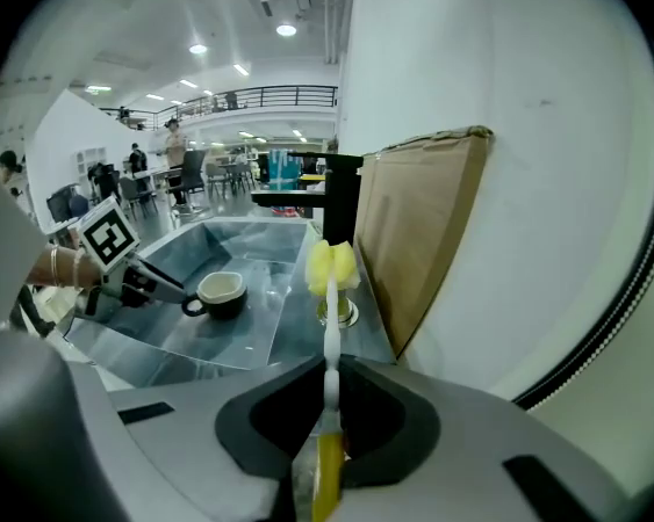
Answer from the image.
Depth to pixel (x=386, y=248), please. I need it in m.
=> 0.260
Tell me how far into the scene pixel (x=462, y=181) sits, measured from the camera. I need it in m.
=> 0.101
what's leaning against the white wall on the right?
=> a flat brown cardboard piece
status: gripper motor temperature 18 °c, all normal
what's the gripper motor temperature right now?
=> the gripper motor is at 18 °c.
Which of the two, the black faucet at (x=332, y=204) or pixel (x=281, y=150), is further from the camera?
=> pixel (x=281, y=150)
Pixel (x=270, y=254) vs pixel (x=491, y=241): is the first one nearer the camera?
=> no
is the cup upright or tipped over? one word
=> upright
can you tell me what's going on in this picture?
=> a gripper holds a brush with a yellow sponge head by a metal sink with a cup in it, while another gripper with a black and white marker reaches in from the left, in a big room with tables and chairs.
